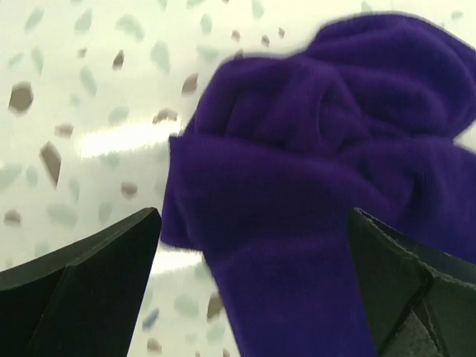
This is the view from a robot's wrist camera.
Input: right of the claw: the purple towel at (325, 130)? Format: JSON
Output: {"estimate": true}
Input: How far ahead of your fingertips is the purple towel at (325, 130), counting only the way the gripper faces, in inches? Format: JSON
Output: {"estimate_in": 2.2}
